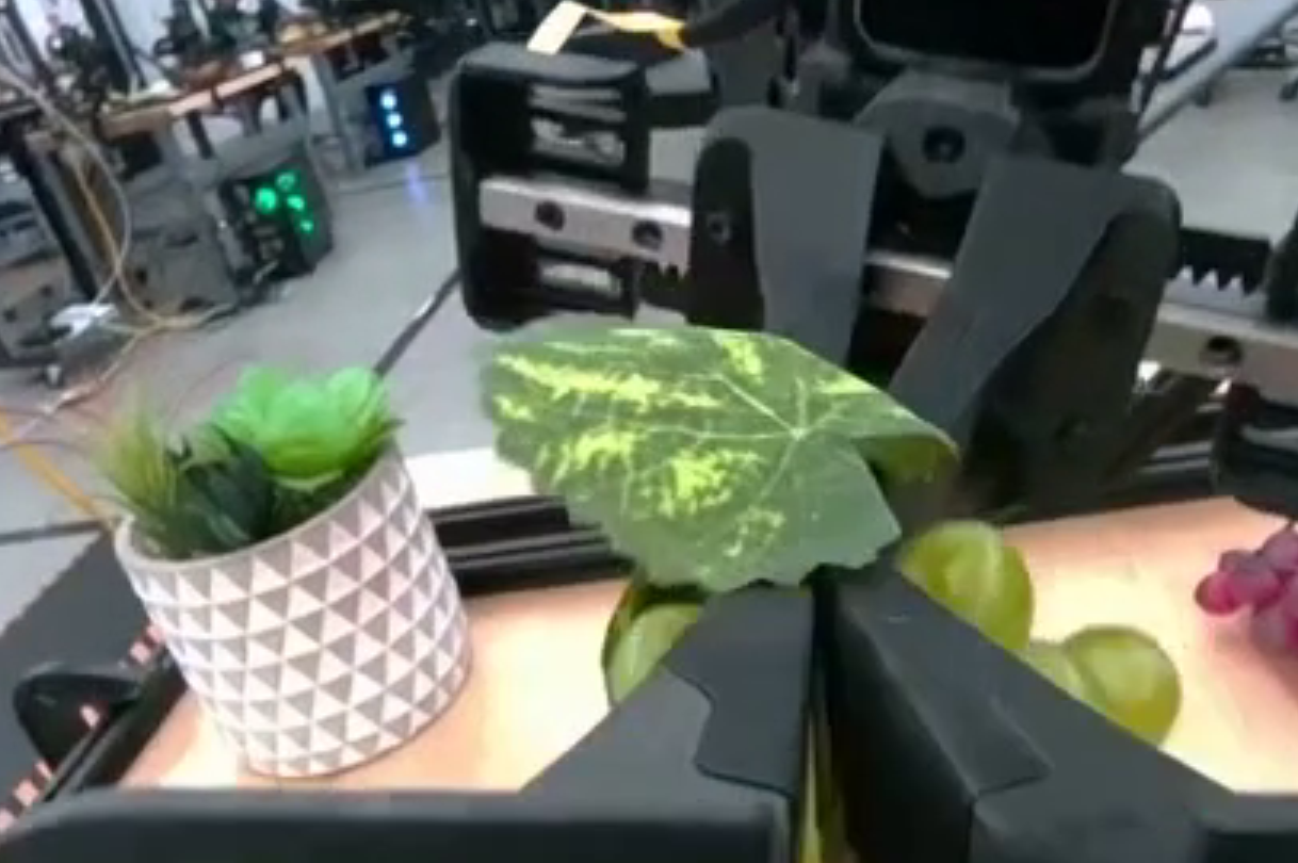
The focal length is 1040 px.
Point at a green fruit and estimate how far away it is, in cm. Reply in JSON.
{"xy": [957, 564], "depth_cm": 11.6}
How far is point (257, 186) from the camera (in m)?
4.638
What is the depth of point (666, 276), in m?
0.205
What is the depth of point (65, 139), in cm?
415.1
